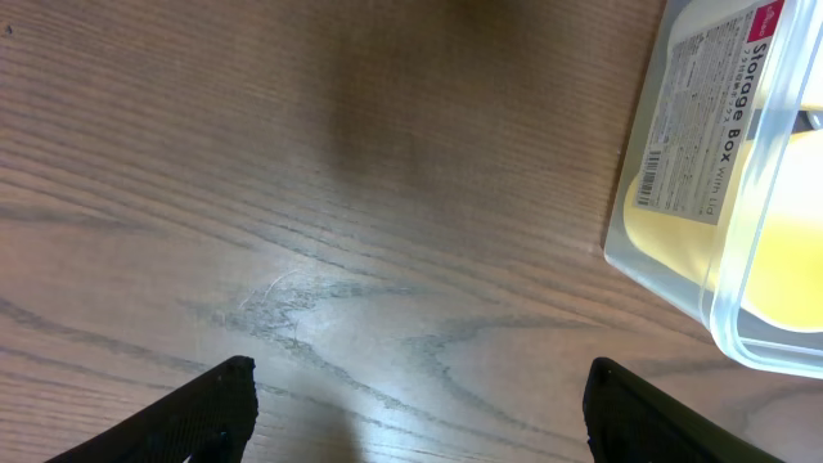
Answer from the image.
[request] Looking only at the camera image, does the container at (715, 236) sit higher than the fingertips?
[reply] Yes.
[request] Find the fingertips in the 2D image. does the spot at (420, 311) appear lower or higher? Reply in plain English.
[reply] In the 2D image, the spot at (420, 311) appears higher than the fingertips.
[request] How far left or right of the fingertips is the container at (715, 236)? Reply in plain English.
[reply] About 3.7 in right.
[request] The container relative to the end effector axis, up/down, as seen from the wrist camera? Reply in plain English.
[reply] Around 0.5 in up, I think.
